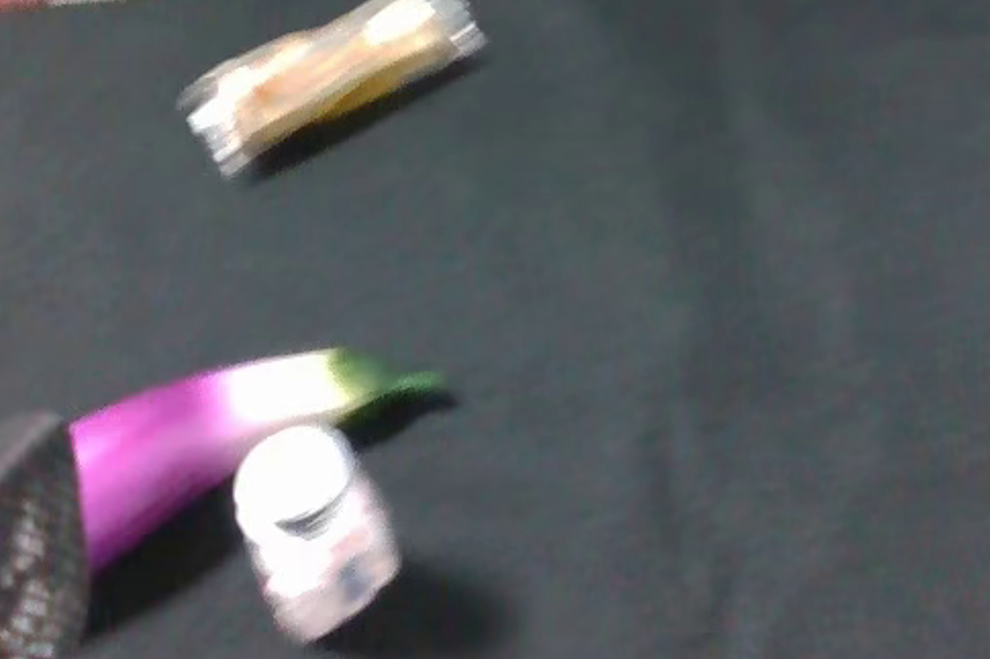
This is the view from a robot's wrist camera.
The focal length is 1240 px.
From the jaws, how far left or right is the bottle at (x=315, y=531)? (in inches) left: 2.2 in
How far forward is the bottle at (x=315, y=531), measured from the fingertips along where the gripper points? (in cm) ~20.5 cm
